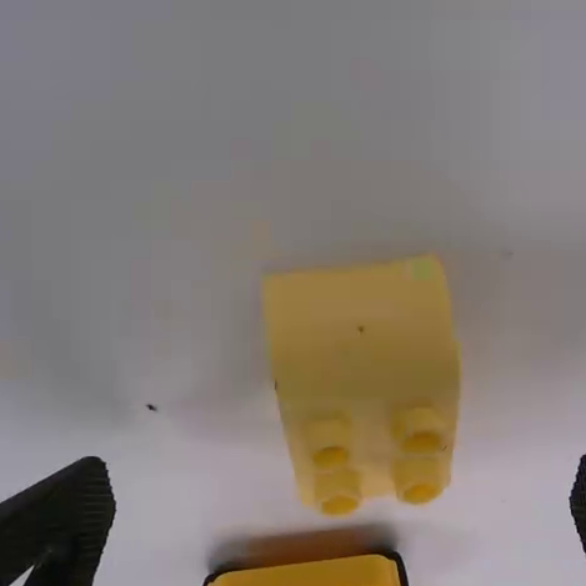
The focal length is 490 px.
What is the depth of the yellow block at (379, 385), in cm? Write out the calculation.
Physical size ≈ 3.0 cm
Endpoints: (278, 398), (457, 376)
Size in pixels = √((457 − 278)² + (398 − 376)²) = 180 px
Depth = focal length × physical size ÷ size in pixels = 490 × 3.0 ÷ 180 = 8.2 cm
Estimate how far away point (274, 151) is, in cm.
7.7
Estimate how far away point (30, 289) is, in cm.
8.7
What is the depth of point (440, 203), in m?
0.09
